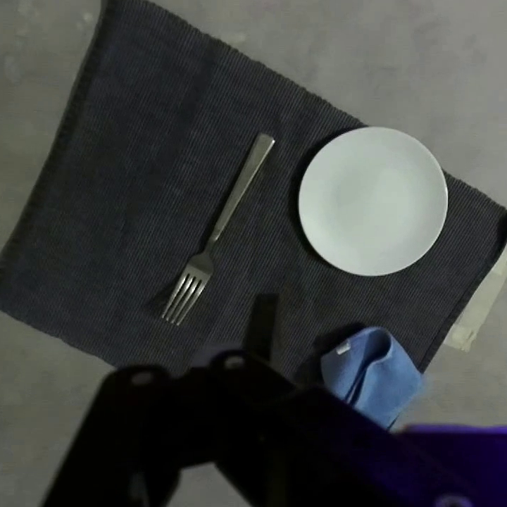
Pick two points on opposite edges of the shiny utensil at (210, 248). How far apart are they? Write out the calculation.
True size ≈ 20.7 cm
Edge pixels: (170, 321), (272, 138)
Size in pixels = √((272 - 170)² + (321 - 138)²) = 210 px
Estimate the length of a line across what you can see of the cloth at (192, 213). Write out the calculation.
True size ≈ 42.2 cm
Edge pixels: (53, 146), (444, 336)
Size in pixels = √((444 - 53)² + (336 - 146)²) = 435 px
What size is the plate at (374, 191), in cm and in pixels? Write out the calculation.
True size ≈ 13.9 cm
Edge pixels: (372, 127), (372, 275)
Size in pixels = 275 - 127 = 148 px
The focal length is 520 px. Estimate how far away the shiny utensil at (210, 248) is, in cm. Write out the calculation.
Distance = focal length × true size / size in pixels = 520 × 20.7 / 210 = 51.3 cm
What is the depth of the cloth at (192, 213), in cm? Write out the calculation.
Distance = focal length × true size / size in pixels = 520 × 42.2 / 435 = 50.4 cm
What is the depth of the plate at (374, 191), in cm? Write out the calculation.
Distance = focal length × true size / size in pixels = 520 × 13.9 / 148 = 48.8 cm
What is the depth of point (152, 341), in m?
0.521
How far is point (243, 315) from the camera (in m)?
0.516
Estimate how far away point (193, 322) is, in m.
0.516
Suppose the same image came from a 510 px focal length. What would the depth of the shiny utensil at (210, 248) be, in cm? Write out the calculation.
Distance = focal length × true size / size in pixels = 510 × 20.7 / 210 = 50.3 cm
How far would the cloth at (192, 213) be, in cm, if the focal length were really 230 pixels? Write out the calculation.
Distance = focal length × true size / size in pixels = 230 × 42.2 / 435 = 22.3 cm
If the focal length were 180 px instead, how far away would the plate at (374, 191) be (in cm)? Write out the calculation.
Distance = focal length × true size / size in pixels = 180 × 13.9 / 148 = 16.9 cm
